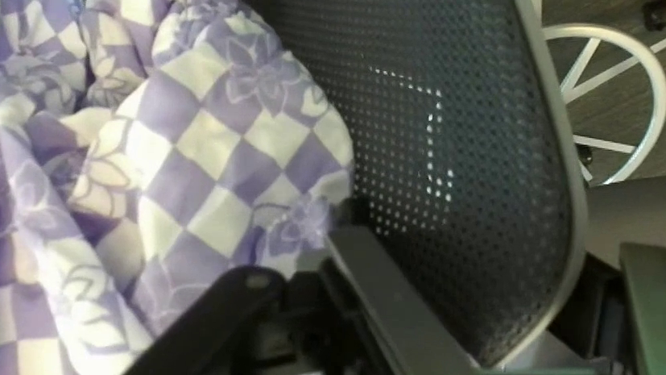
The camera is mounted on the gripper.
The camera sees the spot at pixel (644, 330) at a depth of 9.5 centimetres.
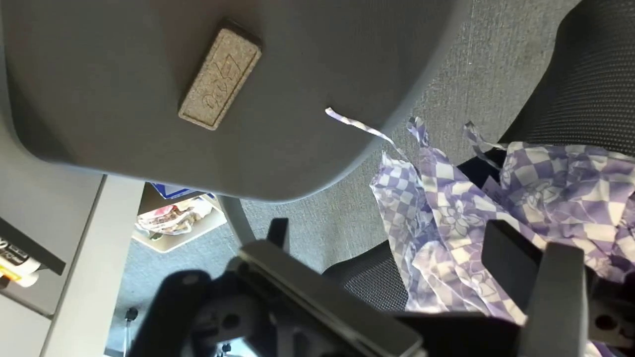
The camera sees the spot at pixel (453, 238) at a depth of 26.1 centimetres.
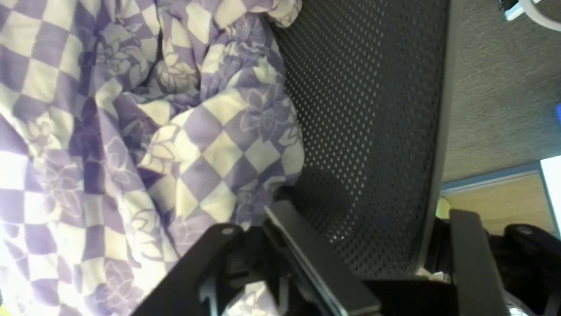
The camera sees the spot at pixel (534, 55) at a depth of 116.3 centimetres.
